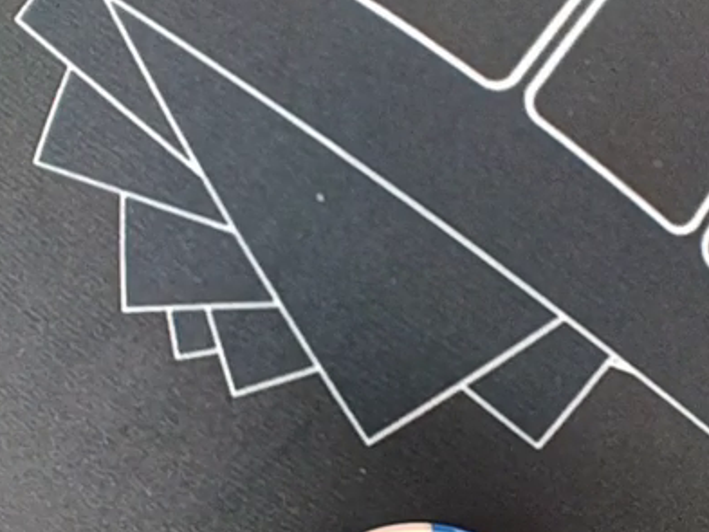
Find the distance between point (502, 303) and the camera. (Unit: mm) about 88 millimetres
what is distance of point (307, 258) to the camera
(Unit: mm) about 89 millimetres
distance camera point (459, 516)
(Unit: mm) about 89 millimetres
What is the Euclidean distance between point (307, 258) and point (121, 201)? (Unit: mm) about 30 millimetres
How far from the camera would you say point (92, 228) is? (Unit: mm) about 91 millimetres
the depth at point (500, 134)? (Unit: mm) about 87 millimetres
Calculate the distance from point (500, 134) to point (36, 165). (Unit: mm) about 73 millimetres
